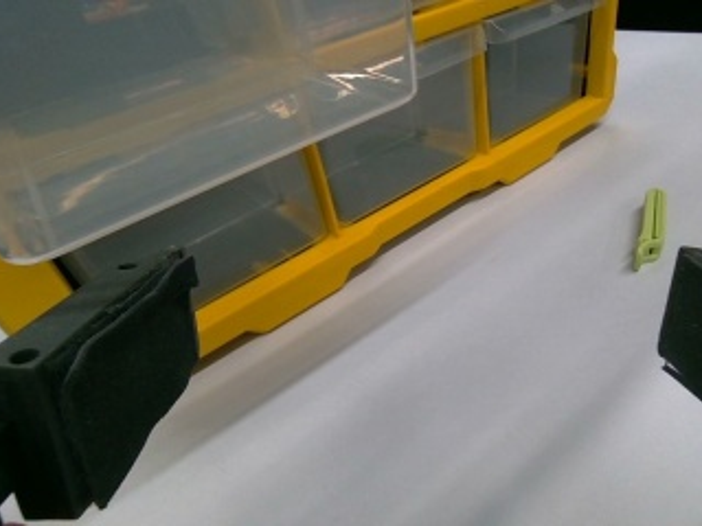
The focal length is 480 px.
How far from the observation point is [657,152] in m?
0.32

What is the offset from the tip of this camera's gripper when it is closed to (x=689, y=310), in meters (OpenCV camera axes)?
(0.037, 0.000, -0.037)

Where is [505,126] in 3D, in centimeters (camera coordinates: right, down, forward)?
(10.5, -9.3, 31.3)

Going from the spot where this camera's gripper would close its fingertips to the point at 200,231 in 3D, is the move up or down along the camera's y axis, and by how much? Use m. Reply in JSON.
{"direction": "up", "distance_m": 0.022}

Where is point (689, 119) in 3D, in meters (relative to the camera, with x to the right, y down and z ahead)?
(0.263, -0.112, 0.345)

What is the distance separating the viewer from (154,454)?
203 mm

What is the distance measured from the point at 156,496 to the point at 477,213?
0.23 m

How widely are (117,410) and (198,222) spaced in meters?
0.16

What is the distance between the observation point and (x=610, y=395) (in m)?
0.18

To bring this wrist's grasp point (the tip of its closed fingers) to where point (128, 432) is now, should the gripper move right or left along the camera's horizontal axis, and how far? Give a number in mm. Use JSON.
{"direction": "left", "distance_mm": 54}

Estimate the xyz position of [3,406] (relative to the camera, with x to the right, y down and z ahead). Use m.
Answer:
(-0.043, 0.018, 0.063)

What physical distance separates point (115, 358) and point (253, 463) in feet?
0.43

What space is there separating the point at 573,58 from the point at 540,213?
0.437 ft

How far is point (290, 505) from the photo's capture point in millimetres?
171

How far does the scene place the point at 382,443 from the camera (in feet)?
0.60

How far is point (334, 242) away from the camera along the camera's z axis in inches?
10.29

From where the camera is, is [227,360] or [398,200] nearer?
[227,360]

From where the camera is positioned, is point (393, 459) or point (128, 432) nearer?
point (128, 432)

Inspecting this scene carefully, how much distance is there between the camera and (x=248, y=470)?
0.613 ft

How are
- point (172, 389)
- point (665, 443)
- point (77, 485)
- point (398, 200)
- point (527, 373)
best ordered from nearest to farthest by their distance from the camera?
point (77, 485)
point (172, 389)
point (665, 443)
point (527, 373)
point (398, 200)

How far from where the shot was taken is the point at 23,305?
0.18m

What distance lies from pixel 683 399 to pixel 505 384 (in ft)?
0.21

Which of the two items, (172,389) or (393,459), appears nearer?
(172,389)

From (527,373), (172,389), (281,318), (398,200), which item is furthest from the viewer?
(398,200)

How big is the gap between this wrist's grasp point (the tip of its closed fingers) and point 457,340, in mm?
111

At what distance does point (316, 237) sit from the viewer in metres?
0.26

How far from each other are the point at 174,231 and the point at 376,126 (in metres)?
0.12
